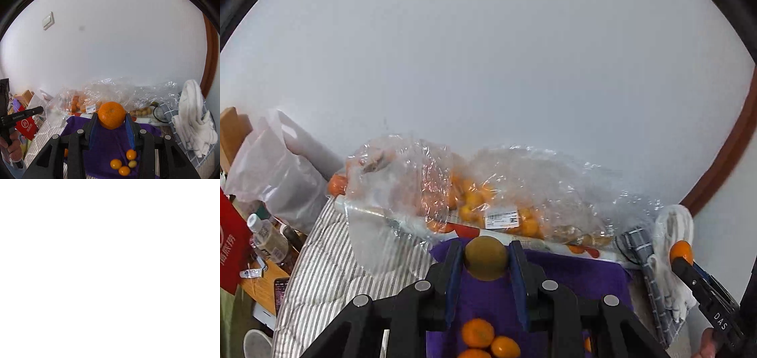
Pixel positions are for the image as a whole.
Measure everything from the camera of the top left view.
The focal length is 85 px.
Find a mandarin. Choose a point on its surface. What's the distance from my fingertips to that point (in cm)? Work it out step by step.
Where the fingertips would meet: at (112, 117), depth ≈ 12.9 cm
Mandarin: at (111, 115), depth ≈ 10.6 cm
Forward = object depth − fingertip depth = 10.6 − 12.9 = -2.3 cm
Right of the fingertips ≈ -0.1 cm
Down from the fingertips ≈ -0.9 cm
Distance = √(forward² + right² + down²) = √((-2.3)² + (-0.1)² + (-0.9)²) = 2.5 cm
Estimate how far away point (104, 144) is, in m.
0.262
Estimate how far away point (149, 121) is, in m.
0.283
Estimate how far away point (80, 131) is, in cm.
7.5
